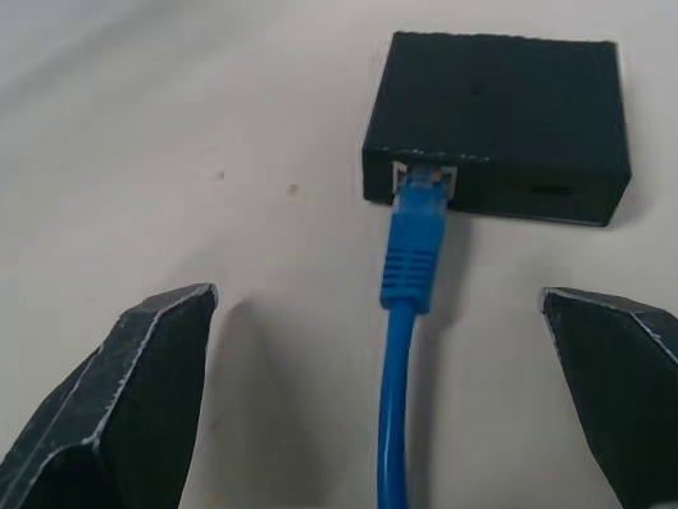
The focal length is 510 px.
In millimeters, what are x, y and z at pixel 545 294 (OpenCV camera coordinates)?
(42, 8, 102)

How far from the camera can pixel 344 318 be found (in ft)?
0.349

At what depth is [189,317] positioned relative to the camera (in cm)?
8.4

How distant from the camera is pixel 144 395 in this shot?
66 mm

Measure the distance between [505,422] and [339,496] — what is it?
3.2cm

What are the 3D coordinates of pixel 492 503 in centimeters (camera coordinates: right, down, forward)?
(2.6, 4.2, 8.5)

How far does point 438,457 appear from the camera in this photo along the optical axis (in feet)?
0.295

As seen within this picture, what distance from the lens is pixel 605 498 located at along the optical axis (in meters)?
0.084

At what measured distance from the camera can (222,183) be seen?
0.129 m

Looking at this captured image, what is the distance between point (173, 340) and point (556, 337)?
0.068m

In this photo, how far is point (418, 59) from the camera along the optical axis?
125mm

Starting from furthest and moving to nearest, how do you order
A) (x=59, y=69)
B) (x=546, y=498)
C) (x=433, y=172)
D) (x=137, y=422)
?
1. (x=59, y=69)
2. (x=433, y=172)
3. (x=546, y=498)
4. (x=137, y=422)

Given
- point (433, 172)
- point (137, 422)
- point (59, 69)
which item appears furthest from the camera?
point (59, 69)

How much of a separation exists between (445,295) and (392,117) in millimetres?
42

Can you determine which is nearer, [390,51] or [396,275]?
[396,275]

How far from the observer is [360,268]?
112mm

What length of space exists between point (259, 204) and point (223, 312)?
0.096 ft

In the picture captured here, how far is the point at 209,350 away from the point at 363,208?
0.048 m

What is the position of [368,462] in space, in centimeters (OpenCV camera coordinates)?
(0.5, 3.7, 9.1)

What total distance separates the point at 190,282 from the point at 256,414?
0.114 feet

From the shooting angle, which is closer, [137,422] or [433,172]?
[137,422]

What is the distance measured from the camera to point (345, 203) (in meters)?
0.122

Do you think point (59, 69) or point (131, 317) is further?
point (59, 69)
